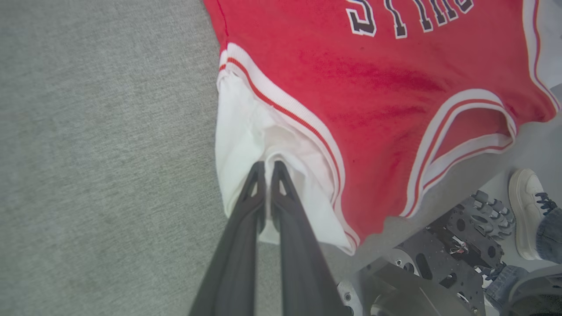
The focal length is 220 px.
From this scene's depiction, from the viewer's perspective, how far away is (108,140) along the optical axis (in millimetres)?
123

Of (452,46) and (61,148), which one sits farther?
(452,46)

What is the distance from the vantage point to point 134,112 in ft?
0.417

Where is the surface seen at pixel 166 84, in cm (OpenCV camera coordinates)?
(-7.0, -4.2, 13.2)

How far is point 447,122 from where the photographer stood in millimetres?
160

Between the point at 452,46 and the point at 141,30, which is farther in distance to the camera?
the point at 452,46

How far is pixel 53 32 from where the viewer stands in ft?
0.395

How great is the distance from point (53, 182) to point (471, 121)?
11.51 inches

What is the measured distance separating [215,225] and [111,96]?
0.329 feet

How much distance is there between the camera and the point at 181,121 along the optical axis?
13.3 cm

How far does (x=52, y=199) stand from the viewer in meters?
0.115

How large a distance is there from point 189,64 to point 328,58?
0.302ft

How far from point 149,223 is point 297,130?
105mm

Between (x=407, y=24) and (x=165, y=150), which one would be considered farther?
(x=407, y=24)

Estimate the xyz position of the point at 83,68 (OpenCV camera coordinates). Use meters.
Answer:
(-0.116, -0.050, 0.122)

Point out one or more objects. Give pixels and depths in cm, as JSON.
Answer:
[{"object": "neckline", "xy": [461, 144], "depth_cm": 16.7}]

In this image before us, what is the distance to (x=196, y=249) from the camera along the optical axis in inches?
5.30

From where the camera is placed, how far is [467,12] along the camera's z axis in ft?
0.617
